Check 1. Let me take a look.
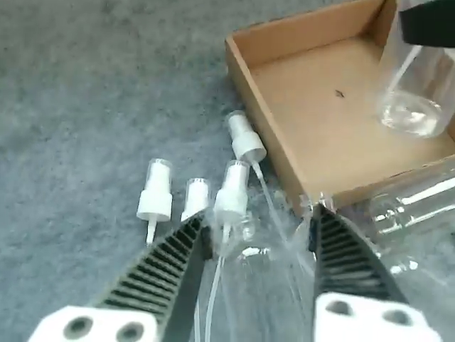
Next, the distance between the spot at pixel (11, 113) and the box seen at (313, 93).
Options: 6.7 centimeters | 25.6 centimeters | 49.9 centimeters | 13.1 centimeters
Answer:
25.6 centimeters
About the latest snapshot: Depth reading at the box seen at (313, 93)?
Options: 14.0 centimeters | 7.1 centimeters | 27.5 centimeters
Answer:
27.5 centimeters
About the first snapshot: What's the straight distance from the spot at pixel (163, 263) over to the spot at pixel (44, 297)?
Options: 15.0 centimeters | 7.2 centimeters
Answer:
15.0 centimeters
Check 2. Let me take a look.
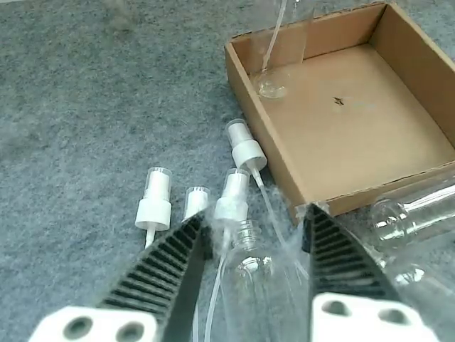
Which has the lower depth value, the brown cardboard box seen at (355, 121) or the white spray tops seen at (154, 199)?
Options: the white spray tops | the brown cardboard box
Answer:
the white spray tops
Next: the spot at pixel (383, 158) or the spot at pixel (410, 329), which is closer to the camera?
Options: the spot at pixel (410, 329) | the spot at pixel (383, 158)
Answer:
the spot at pixel (410, 329)
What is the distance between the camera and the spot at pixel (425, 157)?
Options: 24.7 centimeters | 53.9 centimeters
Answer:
24.7 centimeters
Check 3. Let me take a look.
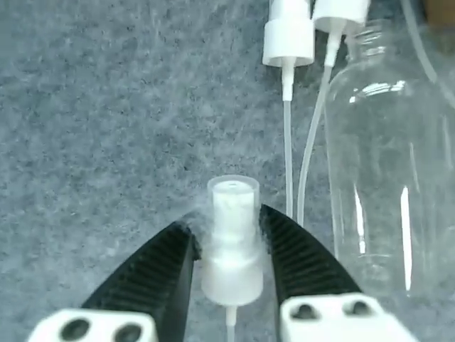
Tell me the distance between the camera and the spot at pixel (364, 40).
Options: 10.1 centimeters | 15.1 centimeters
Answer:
15.1 centimeters
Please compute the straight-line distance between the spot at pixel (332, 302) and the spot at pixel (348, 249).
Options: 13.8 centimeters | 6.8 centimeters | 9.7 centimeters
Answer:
9.7 centimeters
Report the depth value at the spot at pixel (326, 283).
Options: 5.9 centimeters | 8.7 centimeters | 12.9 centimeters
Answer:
8.7 centimeters
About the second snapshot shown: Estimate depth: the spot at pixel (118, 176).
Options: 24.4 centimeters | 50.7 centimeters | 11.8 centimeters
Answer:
24.4 centimeters
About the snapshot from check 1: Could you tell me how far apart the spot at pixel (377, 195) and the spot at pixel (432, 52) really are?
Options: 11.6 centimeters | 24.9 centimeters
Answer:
11.6 centimeters
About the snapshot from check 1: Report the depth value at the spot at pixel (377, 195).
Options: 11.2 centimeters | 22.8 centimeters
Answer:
22.8 centimeters
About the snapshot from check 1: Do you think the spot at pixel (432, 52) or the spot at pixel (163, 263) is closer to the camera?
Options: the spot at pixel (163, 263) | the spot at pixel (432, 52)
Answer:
the spot at pixel (163, 263)
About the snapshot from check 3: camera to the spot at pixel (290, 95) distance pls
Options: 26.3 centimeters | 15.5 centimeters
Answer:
15.5 centimeters
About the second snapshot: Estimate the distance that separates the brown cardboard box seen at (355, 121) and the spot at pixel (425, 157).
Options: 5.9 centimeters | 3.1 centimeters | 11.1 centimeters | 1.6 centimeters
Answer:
5.9 centimeters
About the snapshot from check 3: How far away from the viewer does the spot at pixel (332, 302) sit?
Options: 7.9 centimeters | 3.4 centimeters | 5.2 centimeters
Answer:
7.9 centimeters
